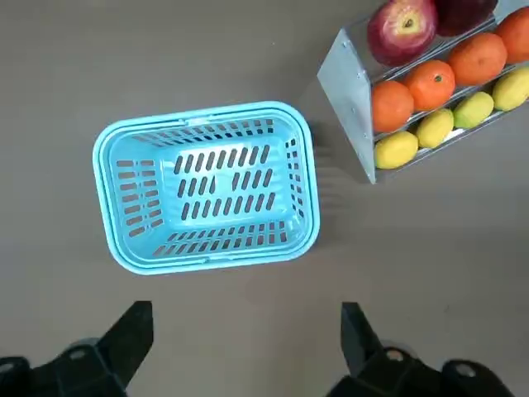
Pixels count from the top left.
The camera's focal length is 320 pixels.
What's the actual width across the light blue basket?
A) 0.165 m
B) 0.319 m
B
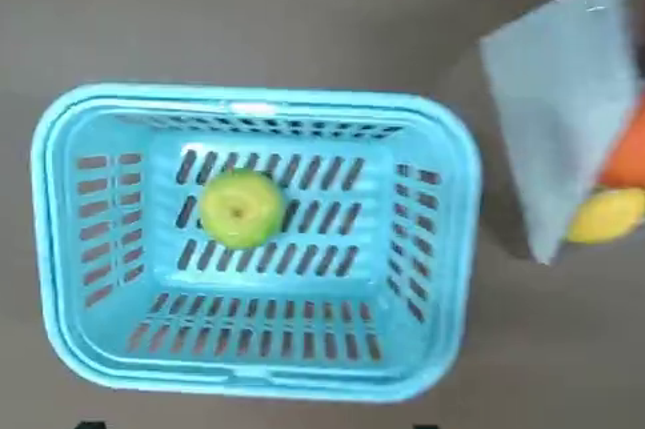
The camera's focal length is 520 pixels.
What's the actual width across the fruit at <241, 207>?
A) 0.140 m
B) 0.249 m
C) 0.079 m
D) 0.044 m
C
